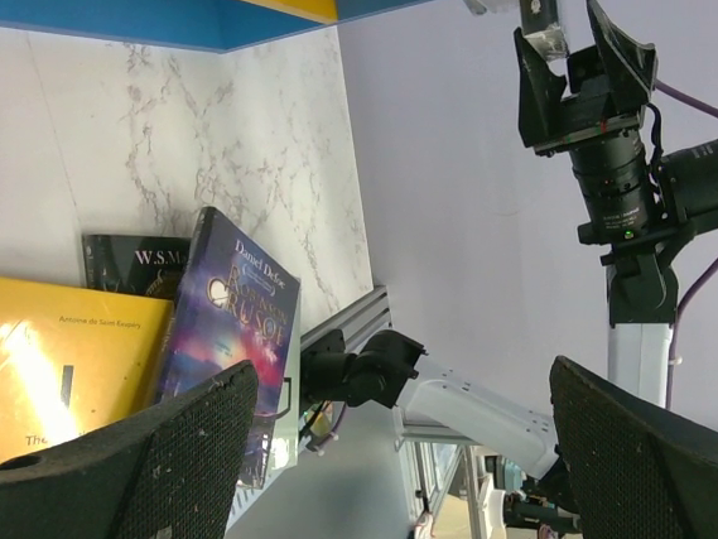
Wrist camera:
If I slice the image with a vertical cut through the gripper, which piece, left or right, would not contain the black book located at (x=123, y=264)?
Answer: right
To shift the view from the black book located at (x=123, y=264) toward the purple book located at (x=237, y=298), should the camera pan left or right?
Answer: right
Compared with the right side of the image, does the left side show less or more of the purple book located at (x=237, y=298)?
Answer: more
